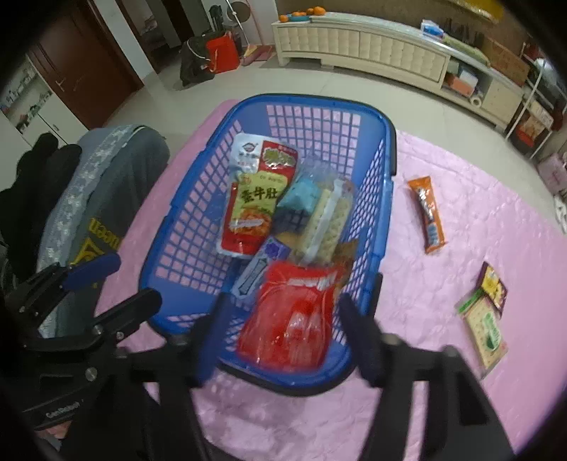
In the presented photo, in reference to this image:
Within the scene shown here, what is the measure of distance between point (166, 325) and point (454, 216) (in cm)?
38.1

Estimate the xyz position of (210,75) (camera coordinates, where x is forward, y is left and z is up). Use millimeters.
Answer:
(1287, 594, 1328)

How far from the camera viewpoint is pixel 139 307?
3.85 inches

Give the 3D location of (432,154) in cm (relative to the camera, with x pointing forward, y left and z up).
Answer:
(29.4, -26.0, 15.2)

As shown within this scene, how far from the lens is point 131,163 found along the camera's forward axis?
1.586 ft

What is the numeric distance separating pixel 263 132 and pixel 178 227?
0.16 metres

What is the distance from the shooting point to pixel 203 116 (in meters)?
1.12

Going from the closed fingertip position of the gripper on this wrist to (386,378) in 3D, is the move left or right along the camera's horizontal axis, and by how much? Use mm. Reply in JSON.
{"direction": "right", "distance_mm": 35}

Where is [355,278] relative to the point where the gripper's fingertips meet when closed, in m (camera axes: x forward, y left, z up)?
(0.039, -0.057, 0.006)

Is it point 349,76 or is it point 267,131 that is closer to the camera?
point 267,131

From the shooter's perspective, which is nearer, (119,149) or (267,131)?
(267,131)

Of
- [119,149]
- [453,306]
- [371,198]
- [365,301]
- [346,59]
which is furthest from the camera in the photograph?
[346,59]

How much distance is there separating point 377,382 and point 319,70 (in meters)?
1.63

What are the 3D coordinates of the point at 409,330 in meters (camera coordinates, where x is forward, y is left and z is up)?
(0.216, -0.152, -0.109)

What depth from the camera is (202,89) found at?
1271 mm

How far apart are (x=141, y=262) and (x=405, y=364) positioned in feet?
1.22

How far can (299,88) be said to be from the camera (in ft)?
3.50

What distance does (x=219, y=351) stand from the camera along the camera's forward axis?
0.287 feet

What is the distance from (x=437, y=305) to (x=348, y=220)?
16.4 cm

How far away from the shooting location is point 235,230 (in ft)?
0.77

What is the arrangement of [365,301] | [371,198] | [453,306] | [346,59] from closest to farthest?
[365,301] → [371,198] → [453,306] → [346,59]

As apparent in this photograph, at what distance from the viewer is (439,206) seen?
26.2cm

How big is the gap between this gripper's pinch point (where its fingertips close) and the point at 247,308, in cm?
12.0

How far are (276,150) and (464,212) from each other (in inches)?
11.78

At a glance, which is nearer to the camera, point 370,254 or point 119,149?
point 370,254

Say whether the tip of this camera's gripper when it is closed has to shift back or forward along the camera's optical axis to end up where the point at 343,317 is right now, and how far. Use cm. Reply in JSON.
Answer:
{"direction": "back", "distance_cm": 2.8}

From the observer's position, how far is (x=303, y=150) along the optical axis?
250 millimetres
